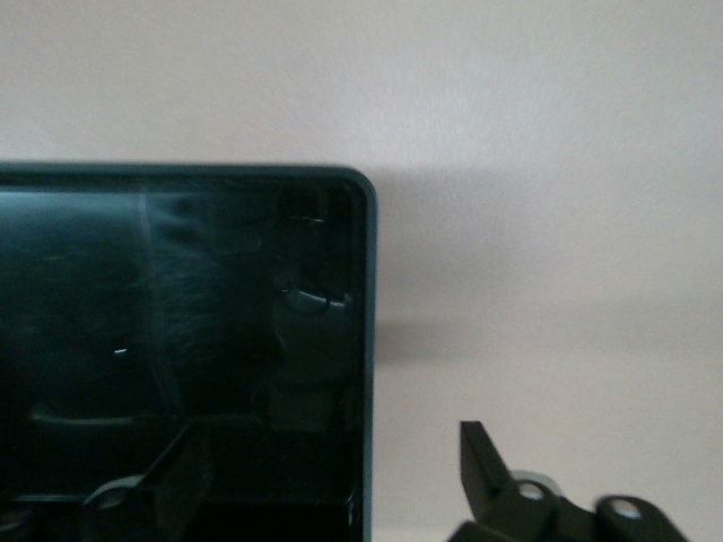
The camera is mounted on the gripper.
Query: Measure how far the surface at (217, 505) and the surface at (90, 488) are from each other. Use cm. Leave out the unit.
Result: 9.0
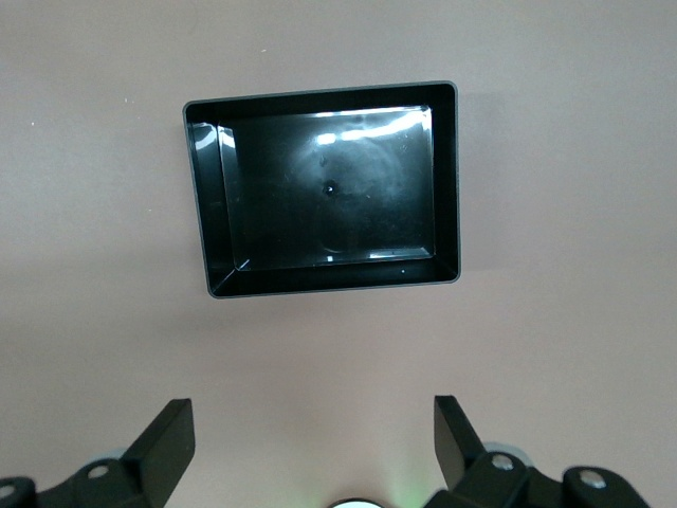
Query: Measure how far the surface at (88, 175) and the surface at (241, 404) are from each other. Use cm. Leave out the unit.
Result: 42.7
